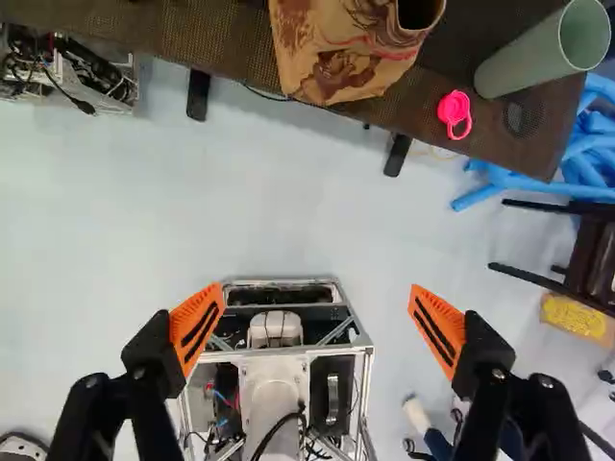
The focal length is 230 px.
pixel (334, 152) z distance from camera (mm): 1054
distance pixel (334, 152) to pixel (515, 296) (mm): 1387
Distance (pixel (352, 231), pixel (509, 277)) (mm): 1010
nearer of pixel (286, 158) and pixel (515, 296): pixel (286, 158)
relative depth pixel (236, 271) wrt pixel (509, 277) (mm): -208
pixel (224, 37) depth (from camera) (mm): 373
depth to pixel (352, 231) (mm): 1156
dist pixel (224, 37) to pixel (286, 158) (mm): 664
